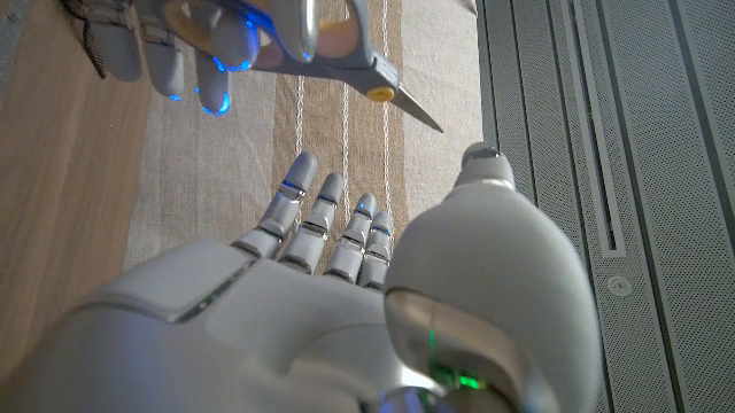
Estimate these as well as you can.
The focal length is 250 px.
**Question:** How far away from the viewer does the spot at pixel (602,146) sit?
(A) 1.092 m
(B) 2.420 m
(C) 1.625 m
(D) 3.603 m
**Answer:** (A)

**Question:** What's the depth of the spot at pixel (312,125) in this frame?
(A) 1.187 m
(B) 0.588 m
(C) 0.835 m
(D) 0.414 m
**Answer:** (B)

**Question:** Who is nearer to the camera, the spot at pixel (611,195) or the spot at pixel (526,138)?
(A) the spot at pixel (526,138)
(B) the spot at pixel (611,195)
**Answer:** (B)

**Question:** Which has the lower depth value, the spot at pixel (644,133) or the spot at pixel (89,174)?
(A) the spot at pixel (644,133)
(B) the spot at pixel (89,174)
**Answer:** (B)

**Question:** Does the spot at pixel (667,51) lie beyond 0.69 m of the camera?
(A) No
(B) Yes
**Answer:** (B)

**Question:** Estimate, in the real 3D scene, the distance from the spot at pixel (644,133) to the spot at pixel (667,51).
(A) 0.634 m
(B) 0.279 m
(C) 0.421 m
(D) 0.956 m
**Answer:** (B)

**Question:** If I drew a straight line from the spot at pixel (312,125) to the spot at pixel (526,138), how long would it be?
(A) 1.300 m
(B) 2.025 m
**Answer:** (A)

